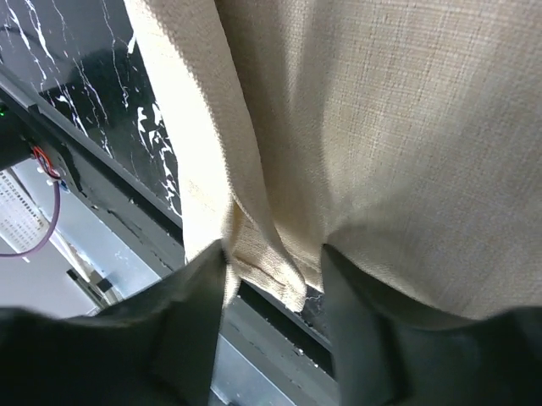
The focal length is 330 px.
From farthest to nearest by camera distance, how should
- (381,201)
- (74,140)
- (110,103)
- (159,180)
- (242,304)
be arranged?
(74,140) > (242,304) > (159,180) > (110,103) > (381,201)

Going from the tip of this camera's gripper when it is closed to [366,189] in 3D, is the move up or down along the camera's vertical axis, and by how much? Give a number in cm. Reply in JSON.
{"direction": "up", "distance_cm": 2.6}

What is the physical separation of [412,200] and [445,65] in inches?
1.75

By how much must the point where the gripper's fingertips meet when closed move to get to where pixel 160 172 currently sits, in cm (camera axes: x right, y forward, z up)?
(-7.8, 8.2, 4.3)

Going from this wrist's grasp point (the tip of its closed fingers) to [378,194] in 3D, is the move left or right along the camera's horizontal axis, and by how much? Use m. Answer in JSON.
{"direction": "right", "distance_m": 0.039}

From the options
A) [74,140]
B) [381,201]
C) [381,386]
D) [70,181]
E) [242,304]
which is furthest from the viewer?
[70,181]

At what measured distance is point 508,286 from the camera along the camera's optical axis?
0.349 ft

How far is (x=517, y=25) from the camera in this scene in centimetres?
7.0

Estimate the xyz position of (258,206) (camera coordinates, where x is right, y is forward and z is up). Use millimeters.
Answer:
(-7, 141, 0)

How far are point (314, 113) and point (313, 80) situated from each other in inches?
0.46

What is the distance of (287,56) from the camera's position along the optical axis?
11.0cm

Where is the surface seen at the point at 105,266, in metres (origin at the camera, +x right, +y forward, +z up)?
(-0.332, 0.648, -0.119)

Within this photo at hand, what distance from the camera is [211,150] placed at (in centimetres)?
13.0

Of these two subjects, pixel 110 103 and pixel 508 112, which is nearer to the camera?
pixel 508 112

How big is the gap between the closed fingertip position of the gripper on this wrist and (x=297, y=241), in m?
0.022

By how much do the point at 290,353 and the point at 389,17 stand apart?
24.6 centimetres

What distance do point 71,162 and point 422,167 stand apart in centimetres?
36.8

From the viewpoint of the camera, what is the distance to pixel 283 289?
0.180 meters

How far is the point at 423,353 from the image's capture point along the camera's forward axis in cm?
4.9

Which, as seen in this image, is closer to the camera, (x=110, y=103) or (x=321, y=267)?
(x=321, y=267)

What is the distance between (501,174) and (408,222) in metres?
0.035

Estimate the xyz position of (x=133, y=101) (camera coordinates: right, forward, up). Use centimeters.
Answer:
(-8.5, 19.7, 6.3)

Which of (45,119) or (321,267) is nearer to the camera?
(321,267)

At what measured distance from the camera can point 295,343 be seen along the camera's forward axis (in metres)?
0.250

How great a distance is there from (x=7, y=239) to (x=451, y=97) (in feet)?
3.508

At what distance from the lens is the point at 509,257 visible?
101 millimetres

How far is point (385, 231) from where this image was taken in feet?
0.418
